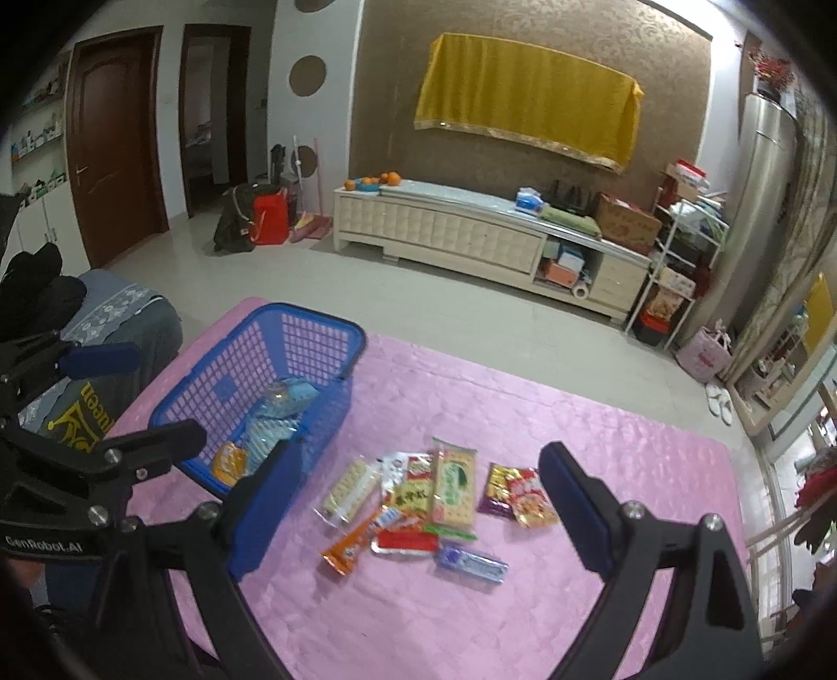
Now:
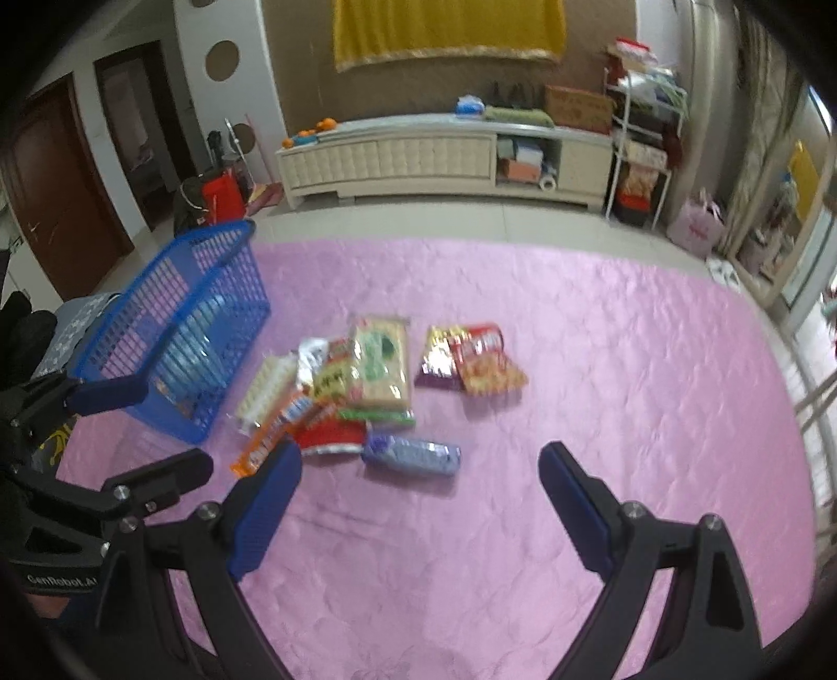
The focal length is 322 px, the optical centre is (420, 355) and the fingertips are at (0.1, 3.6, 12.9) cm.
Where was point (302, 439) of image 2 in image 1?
[385, 538]
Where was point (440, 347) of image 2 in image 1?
[498, 481]
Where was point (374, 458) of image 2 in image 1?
[446, 564]
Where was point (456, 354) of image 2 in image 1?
[510, 490]
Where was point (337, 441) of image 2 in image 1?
[418, 547]
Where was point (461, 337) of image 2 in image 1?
[515, 476]
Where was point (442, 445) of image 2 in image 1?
[496, 562]
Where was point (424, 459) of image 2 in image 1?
[483, 570]
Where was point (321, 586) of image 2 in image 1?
[391, 648]
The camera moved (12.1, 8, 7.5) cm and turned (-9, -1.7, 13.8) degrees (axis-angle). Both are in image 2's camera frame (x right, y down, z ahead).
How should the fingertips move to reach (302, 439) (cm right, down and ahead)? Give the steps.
In image 1: (385, 538)
Lens distortion: too large to triangulate
Depth by eye: about 26.7 cm
Right of the camera: about -10.5 cm
Down from the camera: about 7.4 cm
Offset = (right, down, depth) - fingertips = (-10.5, 7.4, 26.7) - (0.1, 3.6, 12.9) = (-10.6, 3.8, 13.8) cm
Between the fingers? no
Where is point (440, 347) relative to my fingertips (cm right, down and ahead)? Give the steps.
In image 1: (498, 481)
Lens distortion: too large to triangulate
Depth by eye: about 32.0 cm
Right of the camera = (x - centre x) * depth / focal length = (440 - 420) * 32.0 / 322 = 2.0 cm
Down from the camera = (y - centre y) * depth / focal length = (347 - 355) * 32.0 / 322 = -0.8 cm
Offset = (right, down, depth) - fingertips = (2.0, -0.8, 32.0) - (0.1, 3.6, 12.9) = (1.9, -4.4, 19.1) cm
Between the fingers? no
